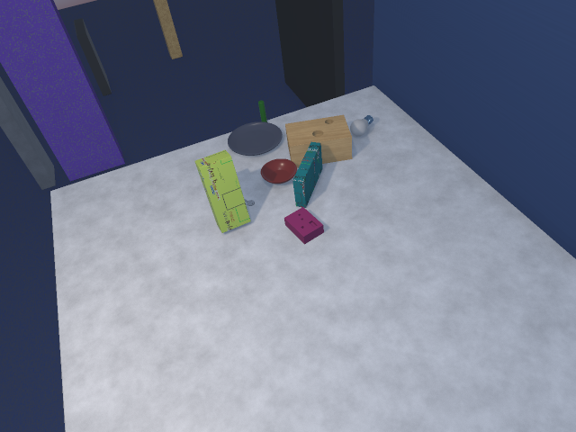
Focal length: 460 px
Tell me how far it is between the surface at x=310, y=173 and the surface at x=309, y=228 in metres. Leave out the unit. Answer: 0.155
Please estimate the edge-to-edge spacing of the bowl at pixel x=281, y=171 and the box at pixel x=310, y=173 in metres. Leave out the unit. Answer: 0.029
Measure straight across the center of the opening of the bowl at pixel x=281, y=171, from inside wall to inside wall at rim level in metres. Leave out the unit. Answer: 0.094
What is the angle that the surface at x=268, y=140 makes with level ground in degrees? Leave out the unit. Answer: 1
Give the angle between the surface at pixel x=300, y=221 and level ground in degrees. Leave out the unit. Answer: 1
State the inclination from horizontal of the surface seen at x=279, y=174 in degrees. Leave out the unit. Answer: 2
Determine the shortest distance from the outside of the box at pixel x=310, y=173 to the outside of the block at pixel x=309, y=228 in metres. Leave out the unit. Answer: 0.023
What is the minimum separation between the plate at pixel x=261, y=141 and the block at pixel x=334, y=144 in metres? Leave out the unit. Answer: 0.020
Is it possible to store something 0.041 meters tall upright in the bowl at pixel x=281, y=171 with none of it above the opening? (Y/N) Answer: N
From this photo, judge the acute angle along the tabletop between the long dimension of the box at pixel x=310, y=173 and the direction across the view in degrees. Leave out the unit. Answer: 71
